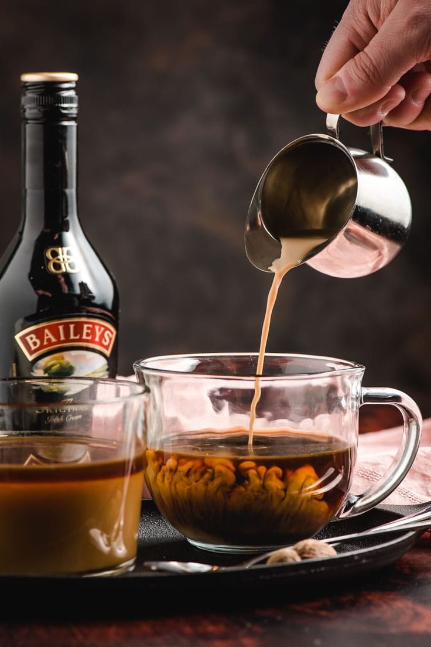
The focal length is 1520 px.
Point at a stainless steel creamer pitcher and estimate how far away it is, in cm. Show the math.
Pixel: (330, 205)
Edge pixels: (250, 206), (410, 203)
Size in the image = √((410 - 250)² + (206 - 203)²) = 160 px
Actual size ≈ 8.3 cm
Depth = focal length · actual size / size in the image = 1520 · 8.3 / 160 = 78.9 cm
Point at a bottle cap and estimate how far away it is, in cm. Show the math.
Pixel: (48, 76)
Edge pixels: (20, 77), (78, 76)
Size in the image = √((78 - 20)² + (77 - 76)²) = 58 px
Actual size ≈ 2.9 cm
Depth = focal length · actual size / size in the image = 1520 · 2.9 / 58 = 76.0 cm
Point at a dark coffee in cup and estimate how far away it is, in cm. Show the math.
Pixel: (249, 485)
Edge pixels: (148, 487), (349, 483)
Size in the image = √((349 - 148)² + (487 - 483)²) = 201 px
Actual size ≈ 8.7 cm
Depth = focal length · actual size / size in the image = 1520 · 8.7 / 201 = 65.8 cm
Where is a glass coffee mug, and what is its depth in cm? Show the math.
Pixel: (277, 452)
Edge pixels: (147, 446), (417, 445)
Size in the image = √((417 - 147)² + (446 - 445)²) = 270 px
Actual size ≈ 11.8 cm
Depth = focal length · actual size / size in the image = 1520 · 11.8 / 270 = 66.4 cm
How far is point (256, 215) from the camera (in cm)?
79.8
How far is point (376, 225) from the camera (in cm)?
76.6
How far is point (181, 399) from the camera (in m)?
0.66
